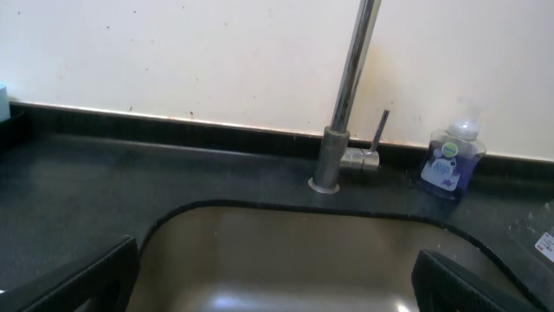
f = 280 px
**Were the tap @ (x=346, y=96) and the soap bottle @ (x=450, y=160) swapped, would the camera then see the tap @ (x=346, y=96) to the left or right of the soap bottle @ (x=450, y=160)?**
right

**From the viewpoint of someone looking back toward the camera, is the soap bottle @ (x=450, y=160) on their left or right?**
left

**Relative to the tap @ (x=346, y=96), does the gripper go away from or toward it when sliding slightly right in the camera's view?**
toward

